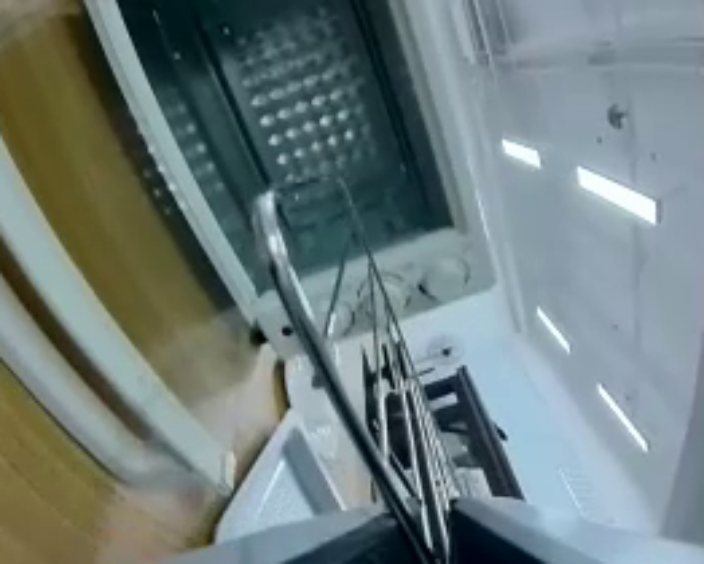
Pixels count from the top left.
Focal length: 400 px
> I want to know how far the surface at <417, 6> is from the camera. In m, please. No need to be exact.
0.30 m
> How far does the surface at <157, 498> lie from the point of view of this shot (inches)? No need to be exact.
9 in
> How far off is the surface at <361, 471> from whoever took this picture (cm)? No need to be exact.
63 cm
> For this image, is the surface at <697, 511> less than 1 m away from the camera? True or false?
false
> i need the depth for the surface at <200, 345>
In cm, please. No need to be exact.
36 cm
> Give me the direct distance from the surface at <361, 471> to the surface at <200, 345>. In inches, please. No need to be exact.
16 in
